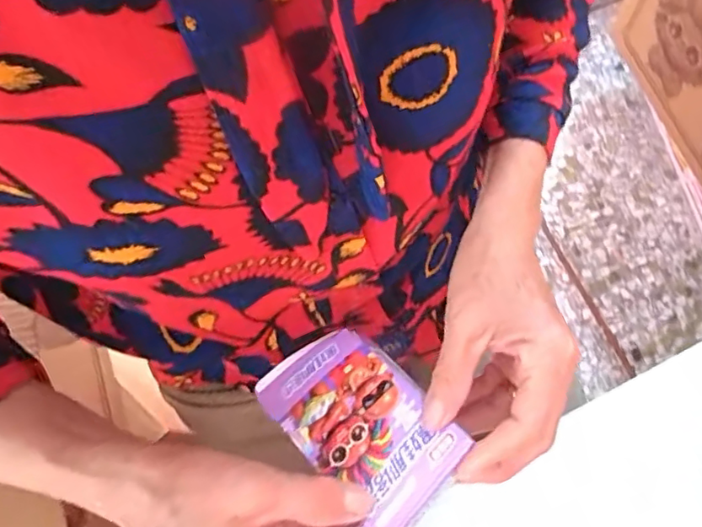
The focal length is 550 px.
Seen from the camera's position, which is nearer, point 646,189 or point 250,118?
point 250,118

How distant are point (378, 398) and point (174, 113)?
173mm

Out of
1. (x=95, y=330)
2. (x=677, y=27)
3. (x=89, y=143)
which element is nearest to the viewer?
(x=89, y=143)

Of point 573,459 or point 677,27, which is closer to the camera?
point 573,459

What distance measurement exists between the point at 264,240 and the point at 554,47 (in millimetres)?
209

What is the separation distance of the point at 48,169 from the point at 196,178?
0.052 m

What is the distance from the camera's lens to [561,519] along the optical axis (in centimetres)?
42.3

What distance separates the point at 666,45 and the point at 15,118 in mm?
1000

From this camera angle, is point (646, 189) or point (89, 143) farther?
point (646, 189)

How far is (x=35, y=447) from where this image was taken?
28.3 centimetres

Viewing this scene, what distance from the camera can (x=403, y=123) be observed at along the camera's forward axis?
0.848 feet

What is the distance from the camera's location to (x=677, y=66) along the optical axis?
34.31 inches

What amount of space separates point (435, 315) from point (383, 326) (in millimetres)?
111

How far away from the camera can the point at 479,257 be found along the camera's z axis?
27.8 cm

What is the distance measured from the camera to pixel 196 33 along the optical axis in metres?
0.206

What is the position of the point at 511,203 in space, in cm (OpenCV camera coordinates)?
(8.8, -3.2, 28.7)

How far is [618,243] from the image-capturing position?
41.70 inches

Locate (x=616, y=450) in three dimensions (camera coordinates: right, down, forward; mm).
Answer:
(218, 153, 424)

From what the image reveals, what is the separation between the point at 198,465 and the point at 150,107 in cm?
15.9

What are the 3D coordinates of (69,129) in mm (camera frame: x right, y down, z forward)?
(-98, -48, 215)

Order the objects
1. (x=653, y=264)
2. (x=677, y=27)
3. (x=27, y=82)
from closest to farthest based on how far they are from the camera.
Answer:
(x=27, y=82) < (x=677, y=27) < (x=653, y=264)

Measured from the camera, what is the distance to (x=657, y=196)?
1079mm

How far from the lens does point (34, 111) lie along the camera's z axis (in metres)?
0.207
